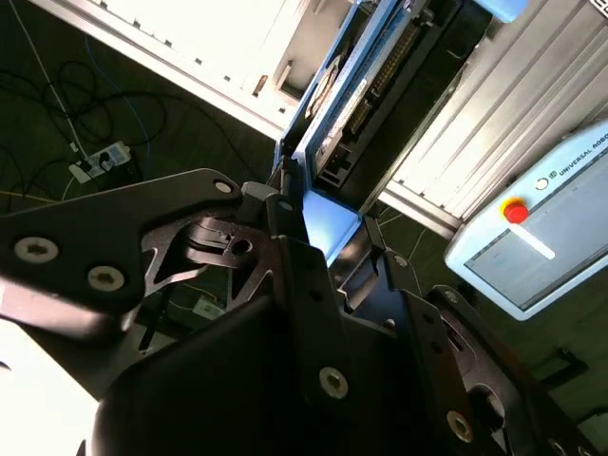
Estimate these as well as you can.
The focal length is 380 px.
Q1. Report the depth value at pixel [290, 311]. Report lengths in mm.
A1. 76

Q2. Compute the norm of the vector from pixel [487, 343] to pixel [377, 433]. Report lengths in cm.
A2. 5.7

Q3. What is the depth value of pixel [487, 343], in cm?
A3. 10.7

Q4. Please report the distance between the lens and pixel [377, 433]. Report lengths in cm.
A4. 6.7

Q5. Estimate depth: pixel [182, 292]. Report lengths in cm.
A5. 167.7

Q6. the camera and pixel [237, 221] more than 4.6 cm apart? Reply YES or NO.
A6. YES.

